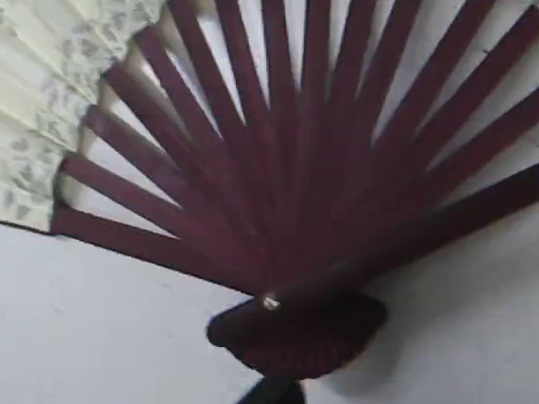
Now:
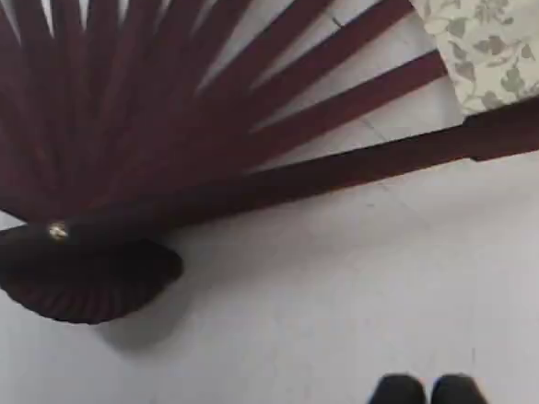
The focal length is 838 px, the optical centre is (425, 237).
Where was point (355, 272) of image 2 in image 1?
out of view
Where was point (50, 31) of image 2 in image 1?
[243, 124]
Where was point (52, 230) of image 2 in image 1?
[265, 302]
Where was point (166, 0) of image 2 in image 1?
[331, 71]
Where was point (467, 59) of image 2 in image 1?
out of view
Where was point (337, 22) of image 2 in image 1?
[484, 50]
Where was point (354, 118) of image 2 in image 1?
[517, 138]
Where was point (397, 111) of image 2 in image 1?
out of view
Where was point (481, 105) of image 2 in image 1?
out of view
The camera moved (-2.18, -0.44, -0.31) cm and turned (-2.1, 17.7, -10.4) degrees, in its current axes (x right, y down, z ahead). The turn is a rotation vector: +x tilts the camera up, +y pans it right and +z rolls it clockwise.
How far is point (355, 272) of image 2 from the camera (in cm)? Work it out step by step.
Same point in image 1: out of view, so can't triangulate
Depth ≈ 24.6 cm
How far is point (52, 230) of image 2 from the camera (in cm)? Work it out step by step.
Same point in image 1: (265, 302)
Lens distortion: small
Corrected for the turn = (265, 302) rotated by (2.1, -17.7, 10.4) degrees = (-36, 218)
Disparity in x = -36 − 52 = -88 px
Pixels from centre = -36 − 425 = -461 px
Depth = (focal length × move right − pixels from centre × move ahead) / disparity = (838 × (-2.18) − (-461) × (-0.31)) / (-88) = (-1826.84 − 142.91) / (-88) = -1969.75 / (-88) = 22.4 cm
